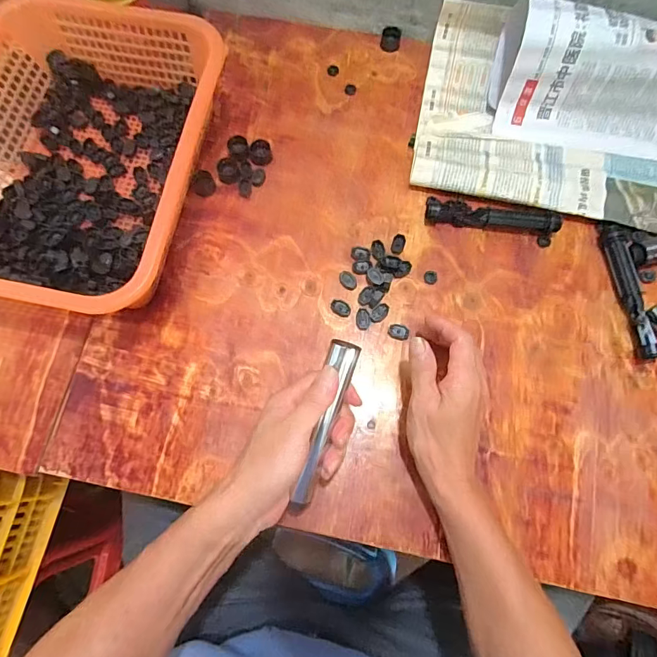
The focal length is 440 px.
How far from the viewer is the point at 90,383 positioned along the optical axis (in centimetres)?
44.7

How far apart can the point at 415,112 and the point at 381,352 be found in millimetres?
306

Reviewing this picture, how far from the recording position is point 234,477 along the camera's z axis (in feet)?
1.089

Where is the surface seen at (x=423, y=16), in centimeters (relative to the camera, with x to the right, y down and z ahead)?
(11.6, -38.4, 53.6)

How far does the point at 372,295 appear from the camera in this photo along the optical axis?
46.5 cm

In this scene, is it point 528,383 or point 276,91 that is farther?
point 276,91

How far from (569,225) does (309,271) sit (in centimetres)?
29.9

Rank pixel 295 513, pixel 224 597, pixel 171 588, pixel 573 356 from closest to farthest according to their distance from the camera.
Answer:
pixel 171 588
pixel 295 513
pixel 573 356
pixel 224 597

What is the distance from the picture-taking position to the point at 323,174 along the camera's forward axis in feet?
1.678

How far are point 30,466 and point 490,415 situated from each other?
45.3 centimetres

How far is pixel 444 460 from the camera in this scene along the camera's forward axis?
1.197 ft

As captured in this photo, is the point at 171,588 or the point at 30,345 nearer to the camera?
the point at 171,588

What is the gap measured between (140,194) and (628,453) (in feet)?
1.911

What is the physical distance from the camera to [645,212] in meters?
0.481

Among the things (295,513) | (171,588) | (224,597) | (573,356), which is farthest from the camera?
(224,597)

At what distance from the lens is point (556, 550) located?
39.8 cm

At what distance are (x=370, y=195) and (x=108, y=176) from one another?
1.001 feet

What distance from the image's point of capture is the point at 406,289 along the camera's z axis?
0.471 m

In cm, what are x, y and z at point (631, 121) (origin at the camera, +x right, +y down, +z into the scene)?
(34.2, -23.4, 49.2)

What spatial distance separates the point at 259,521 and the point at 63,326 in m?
0.301

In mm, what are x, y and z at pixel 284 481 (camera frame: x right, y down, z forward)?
(-33, 117, 331)

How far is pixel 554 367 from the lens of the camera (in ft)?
1.465

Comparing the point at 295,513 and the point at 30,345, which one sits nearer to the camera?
the point at 295,513
